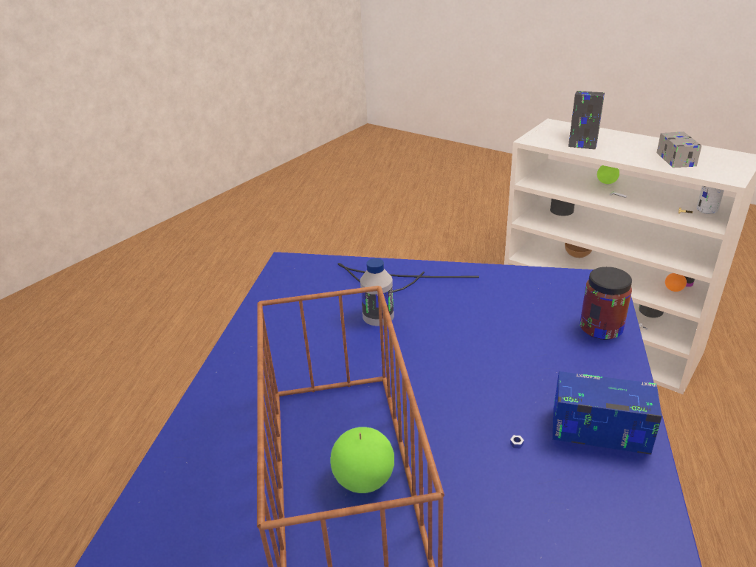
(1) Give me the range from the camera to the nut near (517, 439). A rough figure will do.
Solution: 87 cm
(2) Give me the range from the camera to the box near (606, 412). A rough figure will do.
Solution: 82 cm
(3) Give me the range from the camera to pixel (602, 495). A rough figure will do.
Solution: 80 cm
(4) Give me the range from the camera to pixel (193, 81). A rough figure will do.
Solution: 348 cm
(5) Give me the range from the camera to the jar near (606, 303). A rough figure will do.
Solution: 101 cm
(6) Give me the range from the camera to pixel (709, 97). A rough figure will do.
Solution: 330 cm
